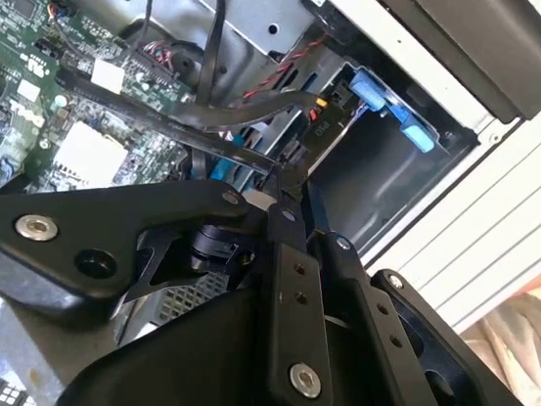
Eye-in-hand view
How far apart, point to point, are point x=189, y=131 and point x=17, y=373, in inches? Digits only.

4.1

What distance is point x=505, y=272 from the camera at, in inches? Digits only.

16.4

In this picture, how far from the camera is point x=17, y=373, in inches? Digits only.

2.6

